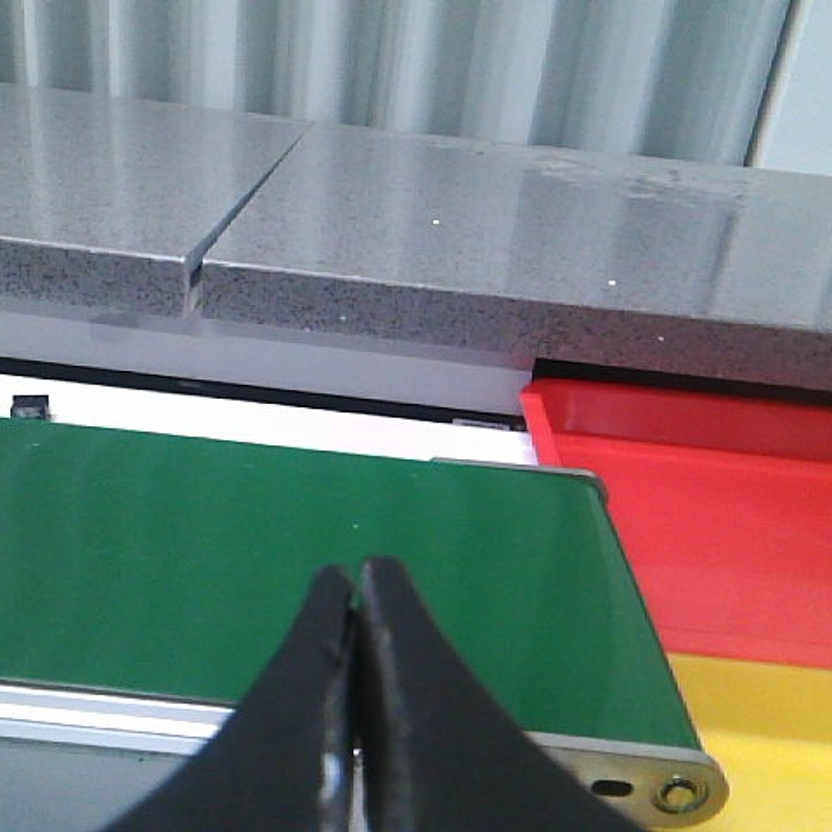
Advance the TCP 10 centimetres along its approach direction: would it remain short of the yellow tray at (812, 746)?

Yes.

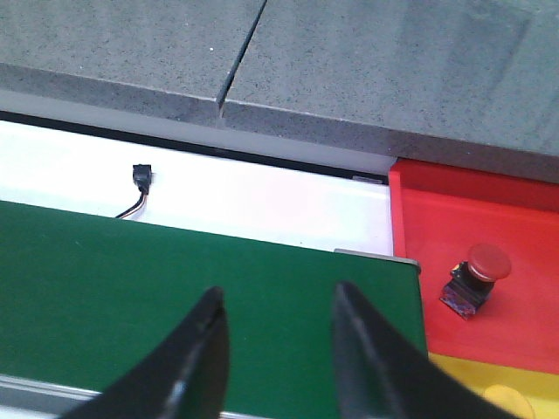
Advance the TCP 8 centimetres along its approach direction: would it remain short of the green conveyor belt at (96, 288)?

Yes.

